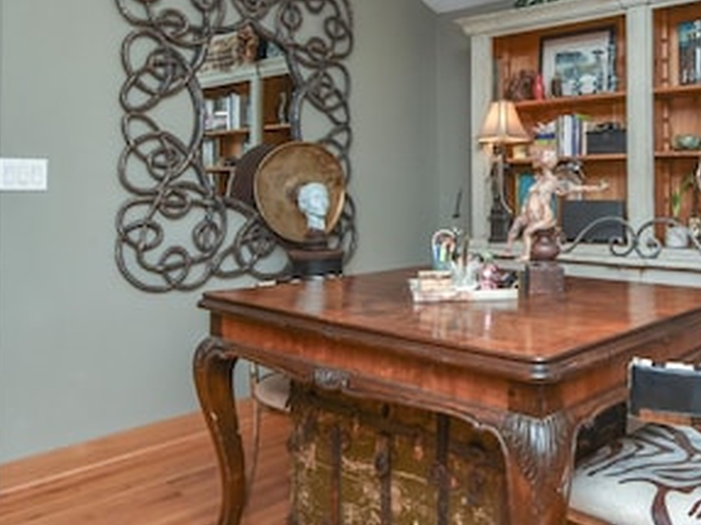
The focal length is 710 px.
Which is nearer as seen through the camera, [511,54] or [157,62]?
[157,62]

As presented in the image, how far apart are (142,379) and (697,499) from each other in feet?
8.44

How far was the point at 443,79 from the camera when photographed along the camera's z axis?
174 inches

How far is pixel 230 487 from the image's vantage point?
2.38 m

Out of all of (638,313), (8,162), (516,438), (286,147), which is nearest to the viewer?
(516,438)

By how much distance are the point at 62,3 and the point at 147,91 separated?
47cm

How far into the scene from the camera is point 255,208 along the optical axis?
363 centimetres

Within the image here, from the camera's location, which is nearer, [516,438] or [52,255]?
[516,438]

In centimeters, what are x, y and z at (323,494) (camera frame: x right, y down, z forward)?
(-5, 68, 228)

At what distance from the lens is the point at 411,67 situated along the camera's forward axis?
14.1ft

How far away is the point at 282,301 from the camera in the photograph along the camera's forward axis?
209cm

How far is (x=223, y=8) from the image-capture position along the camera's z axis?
137 inches

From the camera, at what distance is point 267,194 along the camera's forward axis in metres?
3.65

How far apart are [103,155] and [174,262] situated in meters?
0.57

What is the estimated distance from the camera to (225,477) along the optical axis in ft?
7.78

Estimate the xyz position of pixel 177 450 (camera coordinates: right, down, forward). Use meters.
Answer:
(-0.72, 0.81, 3.53)

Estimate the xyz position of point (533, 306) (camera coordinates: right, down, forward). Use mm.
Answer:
(500, 118, 1882)

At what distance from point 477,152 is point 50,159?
2015 millimetres

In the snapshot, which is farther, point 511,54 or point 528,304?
point 511,54

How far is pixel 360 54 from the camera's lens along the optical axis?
4.05 meters

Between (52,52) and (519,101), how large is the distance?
7.19 ft

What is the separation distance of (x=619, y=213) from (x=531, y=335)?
2.11 meters

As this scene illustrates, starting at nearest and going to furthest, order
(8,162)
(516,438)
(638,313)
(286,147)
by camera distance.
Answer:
(516,438) → (638,313) → (8,162) → (286,147)
